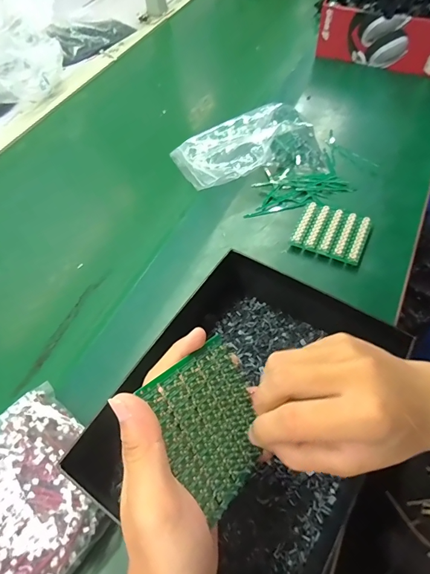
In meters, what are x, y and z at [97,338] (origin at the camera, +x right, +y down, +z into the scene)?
(-0.133, 0.058, 0.421)

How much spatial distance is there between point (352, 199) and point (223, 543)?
17.36 inches

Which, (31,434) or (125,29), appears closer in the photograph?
(31,434)

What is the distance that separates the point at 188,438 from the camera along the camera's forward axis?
208 millimetres

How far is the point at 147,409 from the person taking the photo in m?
0.186

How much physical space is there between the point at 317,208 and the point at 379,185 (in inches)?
4.34

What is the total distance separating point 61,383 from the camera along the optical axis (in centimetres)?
38.4

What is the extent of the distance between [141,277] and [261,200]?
0.667 feet

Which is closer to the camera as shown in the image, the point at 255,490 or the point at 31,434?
the point at 255,490

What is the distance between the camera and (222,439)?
0.227 metres

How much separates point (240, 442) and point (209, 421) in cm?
2.9

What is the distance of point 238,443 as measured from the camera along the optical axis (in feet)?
0.774

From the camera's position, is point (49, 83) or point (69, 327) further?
point (49, 83)

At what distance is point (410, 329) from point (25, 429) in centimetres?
75.8

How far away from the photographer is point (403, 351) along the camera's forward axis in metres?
0.307

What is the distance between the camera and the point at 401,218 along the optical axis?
500mm

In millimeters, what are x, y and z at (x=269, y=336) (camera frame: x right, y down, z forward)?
(53, 49, 363)

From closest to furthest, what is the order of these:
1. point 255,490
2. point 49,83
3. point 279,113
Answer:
point 255,490, point 279,113, point 49,83

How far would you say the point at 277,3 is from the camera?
1.128m

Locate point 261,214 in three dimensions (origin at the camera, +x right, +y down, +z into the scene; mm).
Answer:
(65, -100, 517)

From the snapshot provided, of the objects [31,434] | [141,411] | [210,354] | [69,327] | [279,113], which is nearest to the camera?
[141,411]

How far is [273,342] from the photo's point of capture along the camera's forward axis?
1.181 feet

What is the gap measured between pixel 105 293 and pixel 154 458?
312 mm
